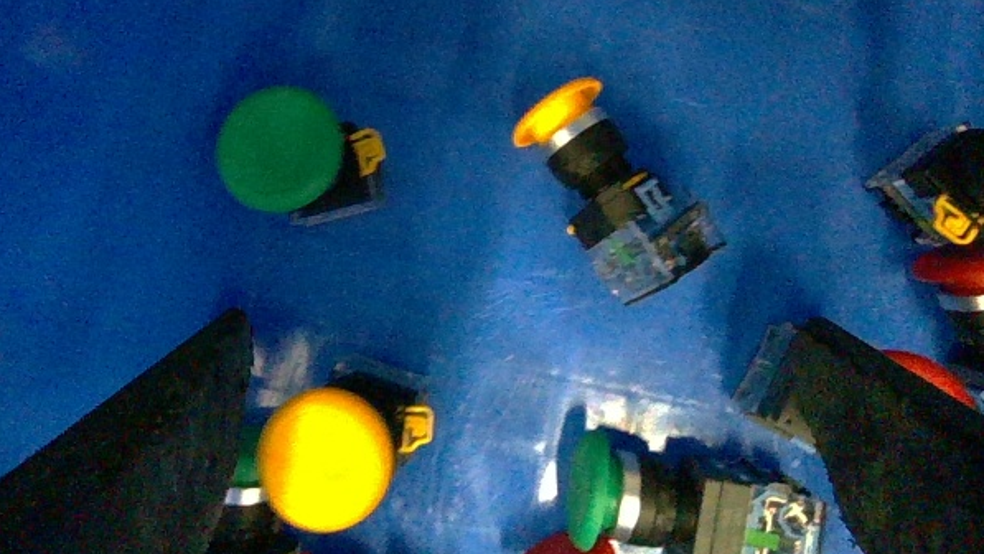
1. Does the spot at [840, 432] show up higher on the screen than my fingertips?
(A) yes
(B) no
(B) no
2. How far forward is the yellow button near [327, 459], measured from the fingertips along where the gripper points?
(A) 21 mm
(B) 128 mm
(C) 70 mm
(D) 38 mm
(D) 38 mm
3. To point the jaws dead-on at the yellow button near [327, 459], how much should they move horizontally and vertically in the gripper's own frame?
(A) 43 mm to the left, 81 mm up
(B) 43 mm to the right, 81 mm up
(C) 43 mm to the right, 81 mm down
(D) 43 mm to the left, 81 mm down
(D) 43 mm to the left, 81 mm down
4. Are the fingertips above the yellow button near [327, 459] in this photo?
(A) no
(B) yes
(B) yes
